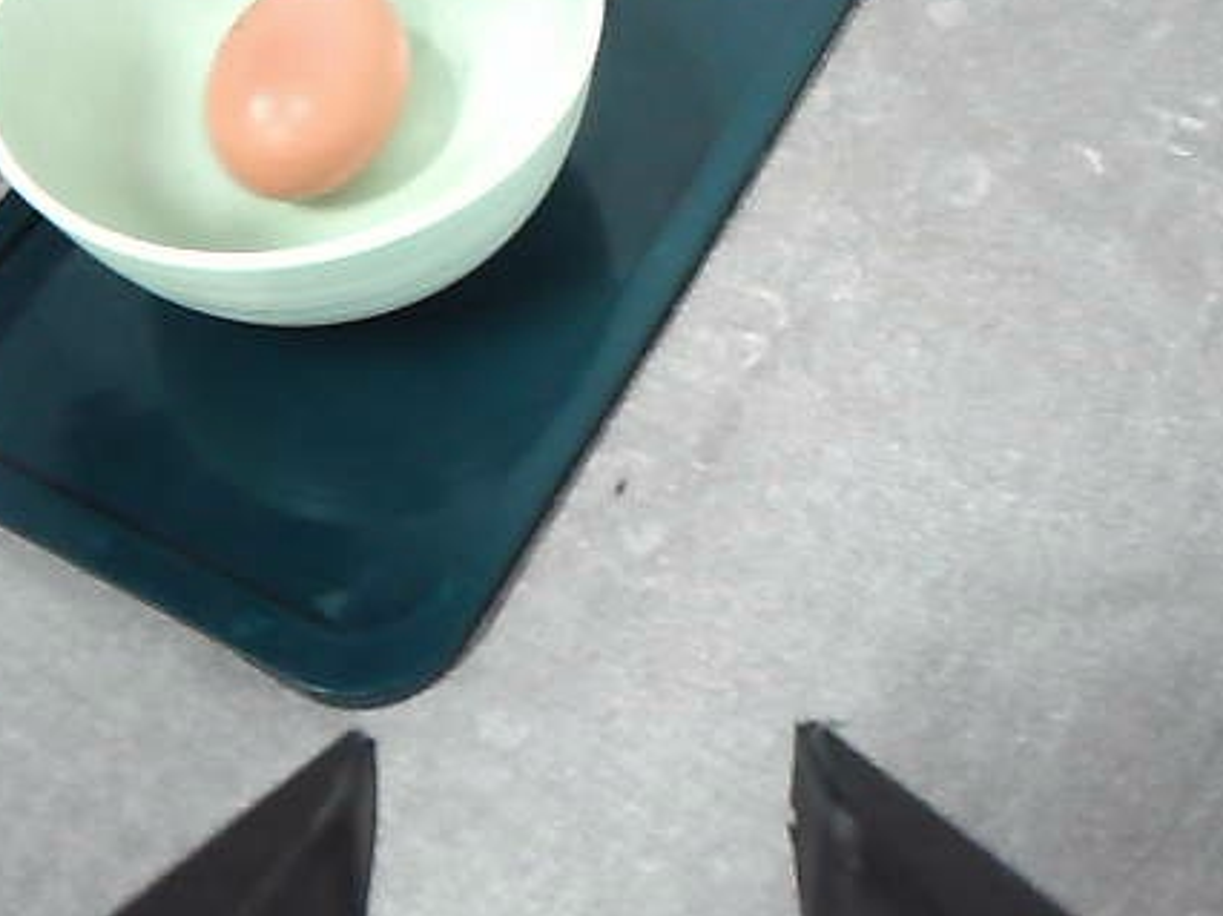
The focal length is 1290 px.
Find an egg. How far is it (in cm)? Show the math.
Pixel: (308, 76)
Edge pixels: (226, 166), (389, 4)
Size in the image = √((389 − 226)² + (166 − 4)²) = 230 px
Real size ≈ 5.3 cm
Depth = focal length × real size / size in the image = 1290 × 5.3 / 230 = 29.7 cm
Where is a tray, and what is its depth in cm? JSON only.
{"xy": [328, 498], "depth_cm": 28.7}
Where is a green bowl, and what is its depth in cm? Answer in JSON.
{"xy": [110, 10], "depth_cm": 29.5}
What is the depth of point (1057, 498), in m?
0.281
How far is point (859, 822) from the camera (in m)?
0.103
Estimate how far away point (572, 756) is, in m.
0.261
